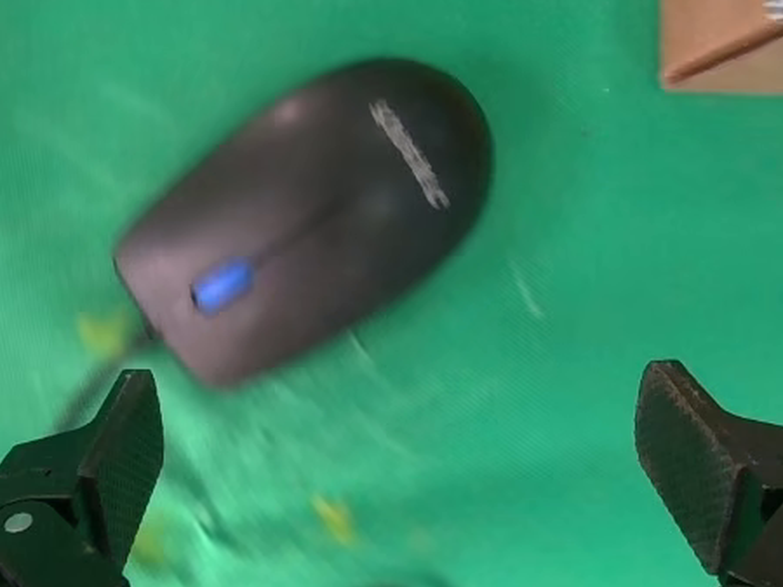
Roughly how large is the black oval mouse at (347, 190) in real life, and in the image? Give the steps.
Real span ≈ 11.0 cm
Endpoints: (151, 330), (475, 101)
Apparent span = sqrt((475 - 151)^2 + (330 - 101)^2) = 397 px
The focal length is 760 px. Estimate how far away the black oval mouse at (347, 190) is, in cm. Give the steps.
Depth = focal length * real span / apparent span = 760 * 11.0 / 397 = 21.1 cm
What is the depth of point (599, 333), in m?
0.234
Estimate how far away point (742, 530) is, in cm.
11.2
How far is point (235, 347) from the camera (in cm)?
20.6
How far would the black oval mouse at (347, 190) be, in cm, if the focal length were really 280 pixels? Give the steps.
Depth = focal length * real span / apparent span = 280 * 11.0 / 397 = 7.8 cm
